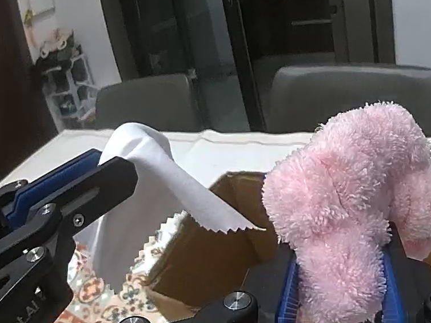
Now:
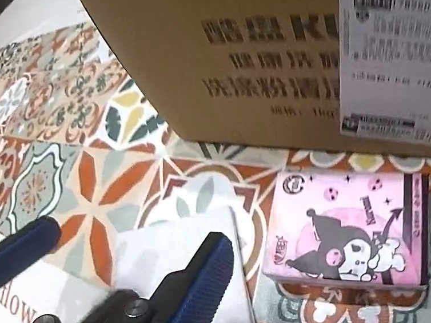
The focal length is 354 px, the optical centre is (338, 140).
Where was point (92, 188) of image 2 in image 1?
out of view
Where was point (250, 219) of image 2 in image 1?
out of view
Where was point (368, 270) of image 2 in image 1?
out of view
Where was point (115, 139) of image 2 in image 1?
out of view
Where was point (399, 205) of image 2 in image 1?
out of view
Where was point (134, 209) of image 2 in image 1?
out of view
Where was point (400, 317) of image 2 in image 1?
out of view
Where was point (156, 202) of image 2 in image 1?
out of view
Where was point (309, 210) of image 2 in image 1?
out of view
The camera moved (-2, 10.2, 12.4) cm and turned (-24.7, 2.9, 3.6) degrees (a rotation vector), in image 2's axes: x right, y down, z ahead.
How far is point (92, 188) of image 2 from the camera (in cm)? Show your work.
Match in image 1: out of view, so can't triangulate
Depth ~ 20.8 cm
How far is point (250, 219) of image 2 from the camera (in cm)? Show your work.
Match in image 1: out of view, so can't triangulate
Depth ~ 18.3 cm
